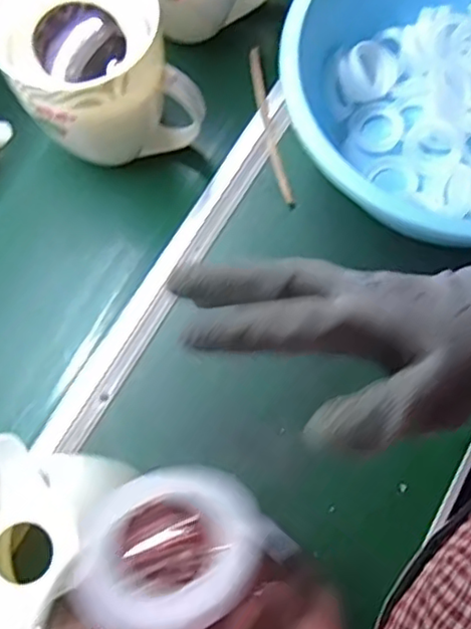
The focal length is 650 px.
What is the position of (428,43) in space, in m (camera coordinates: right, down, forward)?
(0.208, -0.293, 0.684)

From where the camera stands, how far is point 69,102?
1.866ft

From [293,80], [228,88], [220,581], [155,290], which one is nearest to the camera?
[220,581]

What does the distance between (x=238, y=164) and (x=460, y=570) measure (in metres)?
0.480

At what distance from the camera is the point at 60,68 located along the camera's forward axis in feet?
1.940

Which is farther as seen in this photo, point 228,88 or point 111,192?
point 228,88

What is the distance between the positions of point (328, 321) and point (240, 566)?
10.6cm

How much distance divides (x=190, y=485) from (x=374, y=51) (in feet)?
2.028

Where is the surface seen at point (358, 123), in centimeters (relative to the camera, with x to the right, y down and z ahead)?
(13.8, -21.5, 71.7)

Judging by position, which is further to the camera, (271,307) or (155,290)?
(155,290)

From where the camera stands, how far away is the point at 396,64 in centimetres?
71.8

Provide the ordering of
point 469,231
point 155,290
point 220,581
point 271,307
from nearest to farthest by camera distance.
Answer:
point 220,581
point 271,307
point 469,231
point 155,290

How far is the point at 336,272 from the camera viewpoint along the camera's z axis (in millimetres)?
310

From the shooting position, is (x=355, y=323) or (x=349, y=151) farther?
(x=349, y=151)

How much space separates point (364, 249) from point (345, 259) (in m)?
0.022

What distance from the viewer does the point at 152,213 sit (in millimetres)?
731

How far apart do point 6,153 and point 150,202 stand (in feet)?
0.588

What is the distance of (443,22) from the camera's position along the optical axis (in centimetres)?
67.2

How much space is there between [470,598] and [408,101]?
526mm

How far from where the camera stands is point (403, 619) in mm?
402

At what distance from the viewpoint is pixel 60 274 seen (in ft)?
2.394

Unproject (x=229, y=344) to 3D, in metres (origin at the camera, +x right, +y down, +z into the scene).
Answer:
(-0.002, 0.012, 0.268)

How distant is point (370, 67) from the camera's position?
72.3 centimetres
